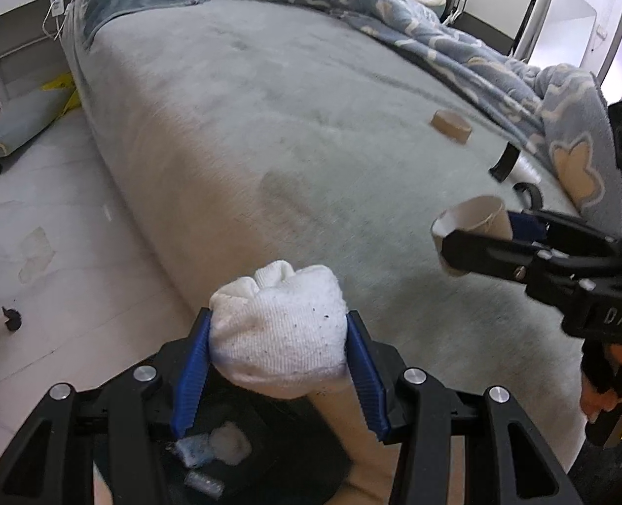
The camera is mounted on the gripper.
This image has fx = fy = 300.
Question: depth from camera for the black trash bin at 281,460
Answer: About 16.8 inches.

Question: How far is the balled white sock at 281,329 from me, looking through this camera?
Answer: About 3.8 inches.

Question: State how much farther from the camera the spot at 314,50 is than the bed at 281,135.
Answer: About 6.5 inches.

Question: Estimate how far from the lens the spot at 252,134 is.
Answer: About 10.1 inches.

